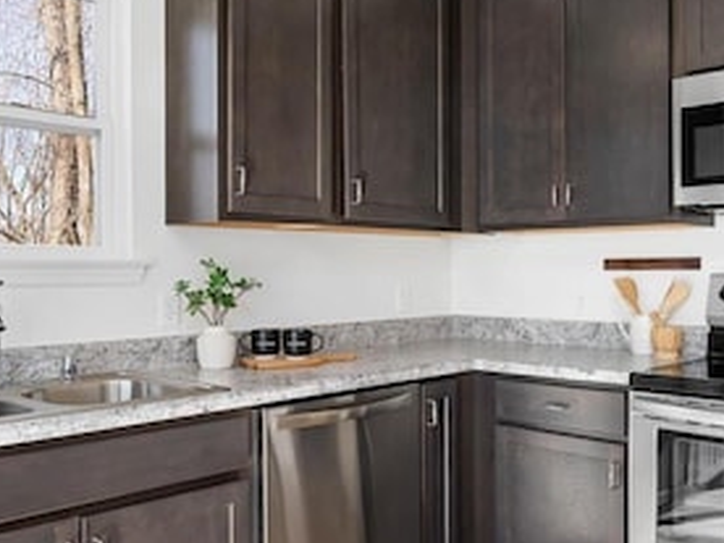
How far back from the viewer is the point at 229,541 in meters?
2.20

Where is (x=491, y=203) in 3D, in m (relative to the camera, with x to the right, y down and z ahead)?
(0.54, -0.28, 3.28)

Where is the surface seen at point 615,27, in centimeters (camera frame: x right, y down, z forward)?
(91, -87, 287)

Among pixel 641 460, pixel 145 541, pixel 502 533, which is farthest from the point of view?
pixel 502 533

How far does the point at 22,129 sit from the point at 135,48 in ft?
1.47

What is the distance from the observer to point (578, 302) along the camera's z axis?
11.0 feet

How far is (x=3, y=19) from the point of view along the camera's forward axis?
2540 mm

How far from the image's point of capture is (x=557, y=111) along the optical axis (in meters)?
3.05

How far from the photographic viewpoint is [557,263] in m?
3.43

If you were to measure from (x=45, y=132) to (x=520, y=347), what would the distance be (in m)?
1.96

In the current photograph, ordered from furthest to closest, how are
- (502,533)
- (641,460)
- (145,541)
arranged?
(502,533) → (641,460) → (145,541)

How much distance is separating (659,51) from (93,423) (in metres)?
2.16

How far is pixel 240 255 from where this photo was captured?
2.99m

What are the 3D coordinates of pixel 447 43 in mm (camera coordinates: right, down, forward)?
(358, -933, 3326)

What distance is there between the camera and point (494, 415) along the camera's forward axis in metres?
2.91

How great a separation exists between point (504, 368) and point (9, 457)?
164 cm

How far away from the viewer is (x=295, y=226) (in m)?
2.90

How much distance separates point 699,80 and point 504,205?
89 centimetres

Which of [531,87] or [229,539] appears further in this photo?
[531,87]

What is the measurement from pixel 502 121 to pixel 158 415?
1.87 meters

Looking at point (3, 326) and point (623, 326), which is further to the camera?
point (623, 326)

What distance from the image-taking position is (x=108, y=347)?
2.61 metres

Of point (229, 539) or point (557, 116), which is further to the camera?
point (557, 116)
